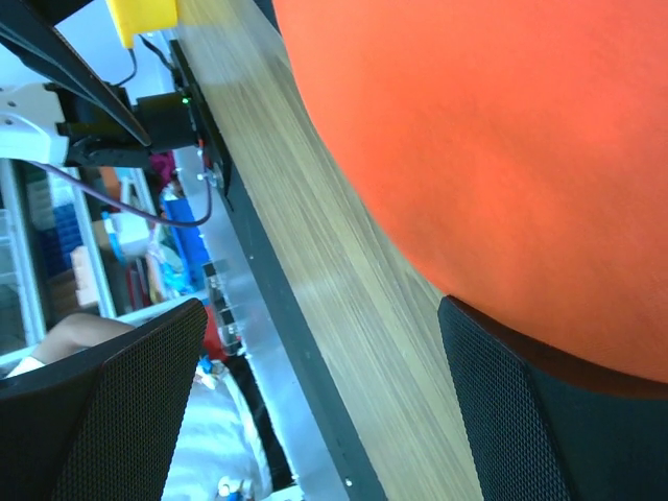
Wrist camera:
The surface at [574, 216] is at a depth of 89 mm.
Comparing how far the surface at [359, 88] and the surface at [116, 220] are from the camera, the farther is the surface at [116, 220].
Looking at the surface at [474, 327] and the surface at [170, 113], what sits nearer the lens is the surface at [474, 327].
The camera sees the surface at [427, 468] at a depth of 219 mm.
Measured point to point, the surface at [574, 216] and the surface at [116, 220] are 2375 mm apart.
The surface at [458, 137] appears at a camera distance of 112 mm.
